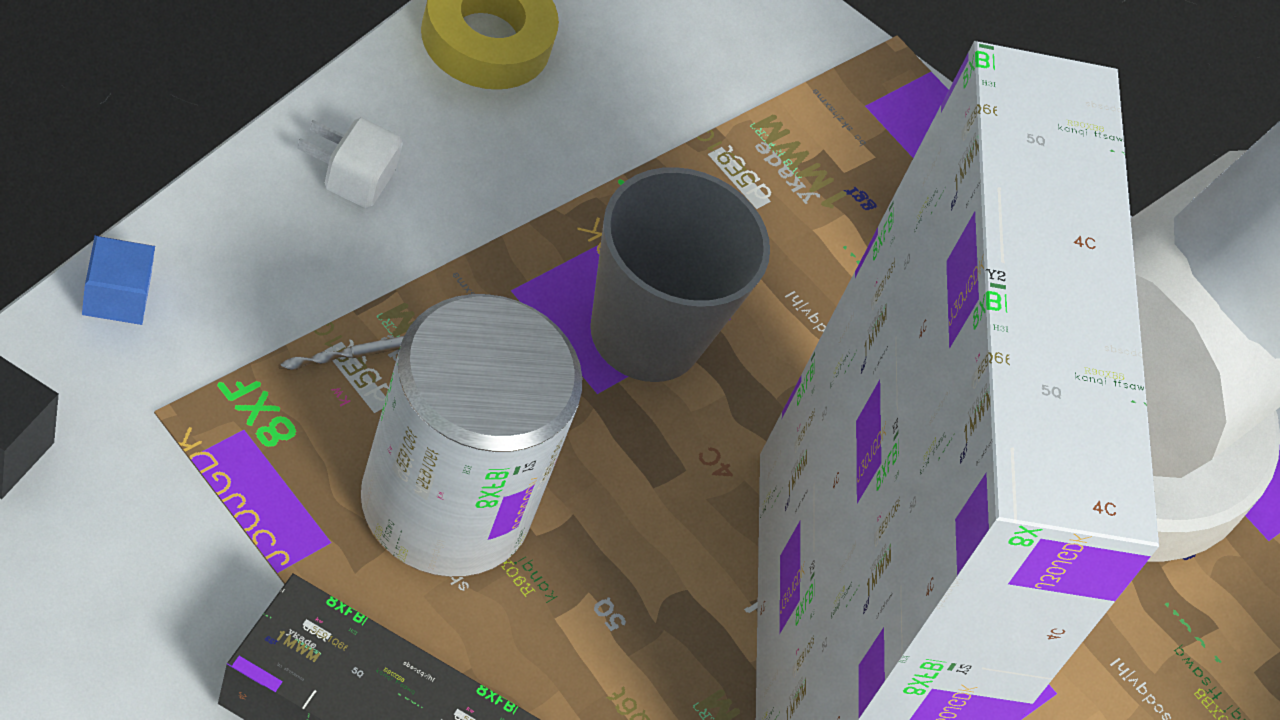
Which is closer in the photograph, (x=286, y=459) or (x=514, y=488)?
(x=514, y=488)

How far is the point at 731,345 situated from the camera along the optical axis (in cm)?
118.2

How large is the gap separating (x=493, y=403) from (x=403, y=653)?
0.348 ft

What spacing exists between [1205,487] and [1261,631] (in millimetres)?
71

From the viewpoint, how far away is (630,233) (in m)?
1.150

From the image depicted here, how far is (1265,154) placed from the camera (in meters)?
1.019

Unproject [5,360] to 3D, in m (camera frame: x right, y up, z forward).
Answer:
(-0.259, 0.000, 1.045)

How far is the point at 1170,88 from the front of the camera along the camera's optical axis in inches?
91.61

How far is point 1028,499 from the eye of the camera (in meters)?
0.813

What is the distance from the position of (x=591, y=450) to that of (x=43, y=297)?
0.811 feet

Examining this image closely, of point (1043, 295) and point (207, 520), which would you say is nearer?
point (1043, 295)

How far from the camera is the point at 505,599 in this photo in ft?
3.543

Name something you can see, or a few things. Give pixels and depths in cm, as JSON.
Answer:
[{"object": "block", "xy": [118, 280], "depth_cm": 109.4}, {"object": "can", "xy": [469, 434], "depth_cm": 99.1}]

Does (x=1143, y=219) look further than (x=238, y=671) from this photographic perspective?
Yes

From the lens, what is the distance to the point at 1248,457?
117.1 cm

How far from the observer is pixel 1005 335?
84.8 centimetres

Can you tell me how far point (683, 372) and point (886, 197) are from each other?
160 millimetres

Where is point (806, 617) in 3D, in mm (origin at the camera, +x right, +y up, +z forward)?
(66, -102, 1020)
